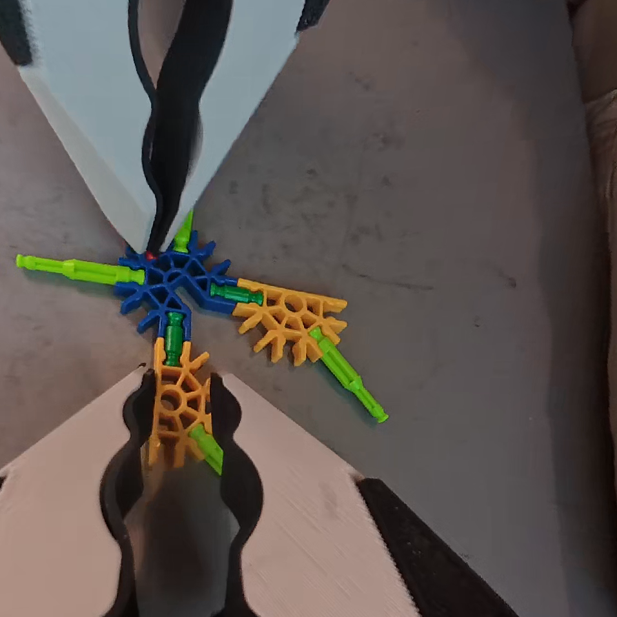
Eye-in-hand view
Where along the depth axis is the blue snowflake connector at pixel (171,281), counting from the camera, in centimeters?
Close to 16 cm.
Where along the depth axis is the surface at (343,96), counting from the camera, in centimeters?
Close to 23 cm.
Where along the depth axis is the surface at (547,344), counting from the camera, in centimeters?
Close to 22 cm.
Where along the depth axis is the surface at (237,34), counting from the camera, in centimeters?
Close to 12 cm.
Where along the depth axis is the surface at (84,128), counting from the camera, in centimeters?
Close to 11 cm.
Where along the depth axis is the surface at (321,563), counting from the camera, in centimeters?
Close to 7 cm.
